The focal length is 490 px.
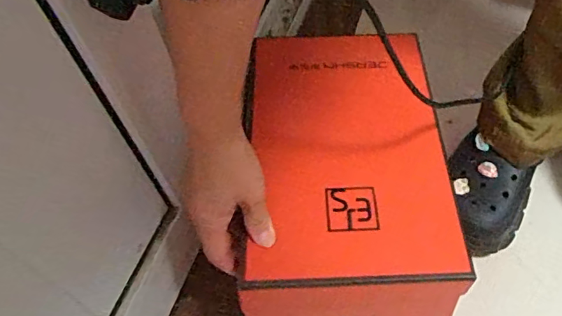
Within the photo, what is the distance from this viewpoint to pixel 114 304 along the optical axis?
0.475m

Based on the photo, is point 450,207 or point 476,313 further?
point 476,313

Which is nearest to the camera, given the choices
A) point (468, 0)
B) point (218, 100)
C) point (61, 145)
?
point (218, 100)

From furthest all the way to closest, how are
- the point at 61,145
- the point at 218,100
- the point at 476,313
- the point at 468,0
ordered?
the point at 468,0 > the point at 476,313 > the point at 61,145 > the point at 218,100

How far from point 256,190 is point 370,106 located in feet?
0.635

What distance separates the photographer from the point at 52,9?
358 mm

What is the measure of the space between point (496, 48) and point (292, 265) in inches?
29.33

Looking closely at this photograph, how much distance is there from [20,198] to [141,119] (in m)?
0.112

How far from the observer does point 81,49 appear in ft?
1.263

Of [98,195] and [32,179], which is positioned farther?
[98,195]

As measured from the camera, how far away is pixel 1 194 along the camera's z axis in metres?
0.376

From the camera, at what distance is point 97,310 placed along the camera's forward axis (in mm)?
461

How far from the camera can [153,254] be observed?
0.512 meters

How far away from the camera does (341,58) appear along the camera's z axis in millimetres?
571

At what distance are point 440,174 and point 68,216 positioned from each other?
0.336 meters

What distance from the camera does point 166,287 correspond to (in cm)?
53.3

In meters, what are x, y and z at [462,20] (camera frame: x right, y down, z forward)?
(0.370, -0.282, 0.966)

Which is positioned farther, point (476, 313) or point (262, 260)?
point (476, 313)

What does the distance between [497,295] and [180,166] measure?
0.372 m

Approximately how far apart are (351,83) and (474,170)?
172 millimetres

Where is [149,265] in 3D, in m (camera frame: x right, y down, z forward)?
(-0.128, 0.107, 0.503)

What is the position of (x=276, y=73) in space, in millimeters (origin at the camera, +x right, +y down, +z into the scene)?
(-3, -93, 551)

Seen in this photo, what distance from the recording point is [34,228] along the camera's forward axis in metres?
0.405
